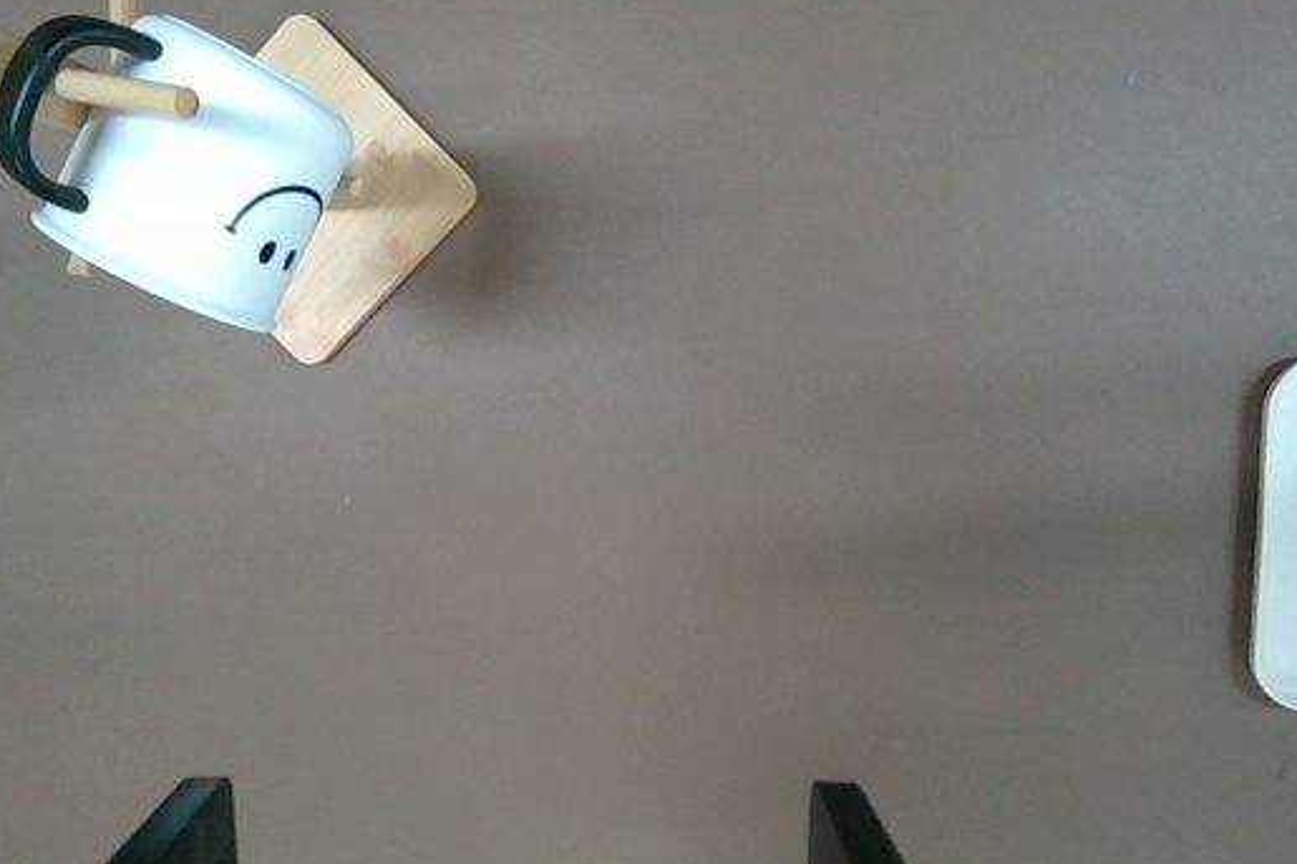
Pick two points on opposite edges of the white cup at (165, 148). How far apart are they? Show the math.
True size ≈ 8.5 cm
Edges: (106, 267), (218, 42)
Size in pixels = sqrt((218 - 106)^2 + (267 - 42)^2) = 251 px
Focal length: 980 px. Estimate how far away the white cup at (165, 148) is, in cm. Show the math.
Depth = focal length * true size / size in pixels = 980 * 8.5 / 251 = 33.2 cm
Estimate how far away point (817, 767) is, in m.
0.64
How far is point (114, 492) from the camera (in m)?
0.66
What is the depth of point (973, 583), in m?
0.62
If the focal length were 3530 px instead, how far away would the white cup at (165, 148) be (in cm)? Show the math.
Depth = focal length * true size / size in pixels = 3530 * 8.5 / 251 = 119.5 cm
